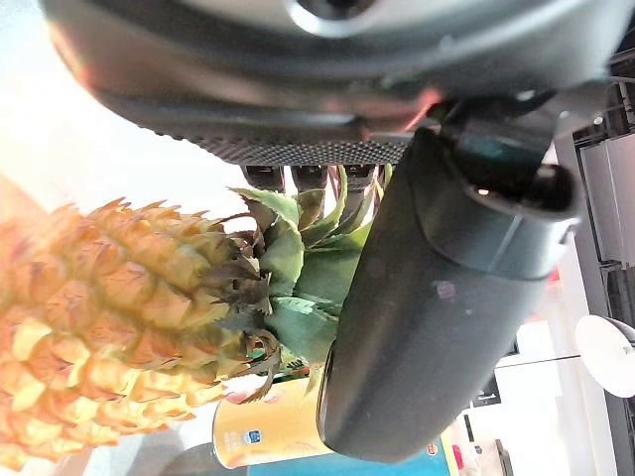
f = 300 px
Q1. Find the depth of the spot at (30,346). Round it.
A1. 4 inches

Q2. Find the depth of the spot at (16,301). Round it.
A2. 4 inches

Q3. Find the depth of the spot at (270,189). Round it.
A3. 4 inches

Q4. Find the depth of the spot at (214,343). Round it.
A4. 4 inches

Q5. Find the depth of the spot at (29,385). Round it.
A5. 4 inches

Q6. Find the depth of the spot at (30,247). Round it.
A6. 4 inches

